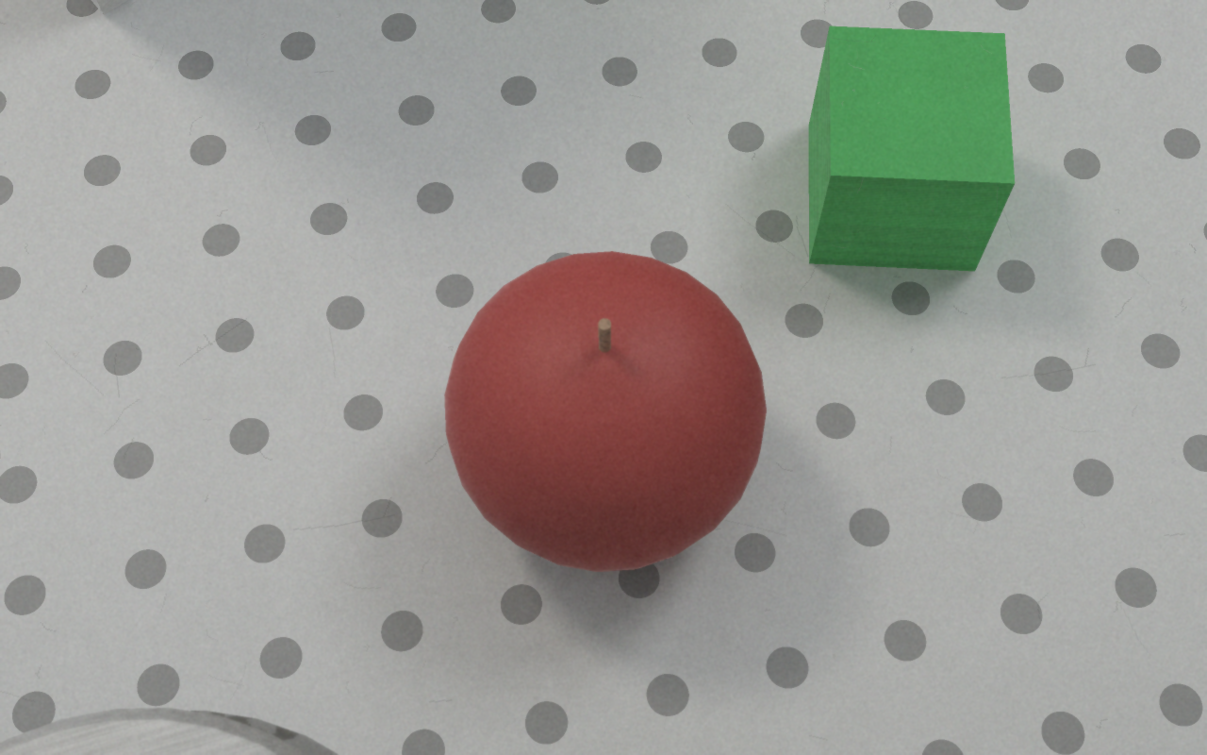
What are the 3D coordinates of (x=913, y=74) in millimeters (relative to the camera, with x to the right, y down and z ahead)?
(73, -71, 362)

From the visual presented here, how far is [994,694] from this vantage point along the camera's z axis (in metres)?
0.343

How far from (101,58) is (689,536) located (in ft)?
0.707

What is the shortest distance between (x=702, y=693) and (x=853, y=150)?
128 mm

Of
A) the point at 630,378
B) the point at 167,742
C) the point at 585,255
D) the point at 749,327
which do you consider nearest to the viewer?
the point at 167,742

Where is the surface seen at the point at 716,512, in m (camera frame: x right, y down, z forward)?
(0.023, 0.028, 0.321)

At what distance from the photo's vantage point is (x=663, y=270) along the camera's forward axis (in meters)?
0.325

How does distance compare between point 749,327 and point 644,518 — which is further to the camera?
point 749,327

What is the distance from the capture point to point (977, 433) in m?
0.369

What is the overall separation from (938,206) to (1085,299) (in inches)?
2.07

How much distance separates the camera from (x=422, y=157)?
15.82 inches

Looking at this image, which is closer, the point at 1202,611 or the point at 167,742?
the point at 167,742

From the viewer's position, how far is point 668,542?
0.319 metres

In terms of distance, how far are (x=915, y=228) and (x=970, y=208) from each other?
0.015m

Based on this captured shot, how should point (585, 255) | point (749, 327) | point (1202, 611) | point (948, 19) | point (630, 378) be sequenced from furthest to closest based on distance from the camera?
point (948, 19) → point (749, 327) → point (1202, 611) → point (585, 255) → point (630, 378)

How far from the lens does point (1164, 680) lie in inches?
13.55

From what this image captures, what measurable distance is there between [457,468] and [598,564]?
1.42 inches

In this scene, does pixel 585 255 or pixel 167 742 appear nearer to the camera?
pixel 167 742

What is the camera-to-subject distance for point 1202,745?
33.8 centimetres

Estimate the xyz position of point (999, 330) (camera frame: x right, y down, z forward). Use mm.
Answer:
(98, -12, 381)

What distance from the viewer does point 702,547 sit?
35.7cm

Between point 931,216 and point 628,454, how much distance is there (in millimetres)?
109

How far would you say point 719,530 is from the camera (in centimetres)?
35.9
